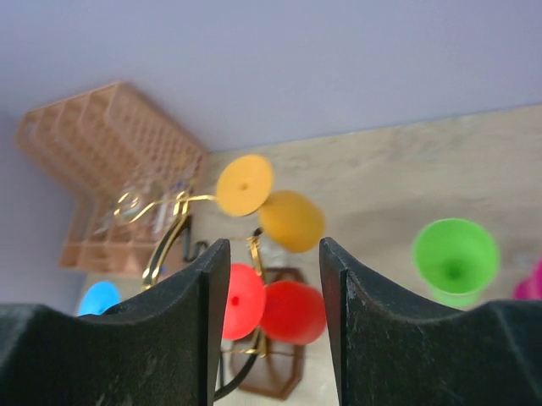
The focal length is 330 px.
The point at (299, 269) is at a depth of 0.605 meters.
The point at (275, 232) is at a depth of 0.442 meters.
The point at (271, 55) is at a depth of 0.506 meters.
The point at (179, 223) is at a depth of 0.413 meters.
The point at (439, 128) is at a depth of 0.579 meters.
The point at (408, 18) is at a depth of 0.418 meters.
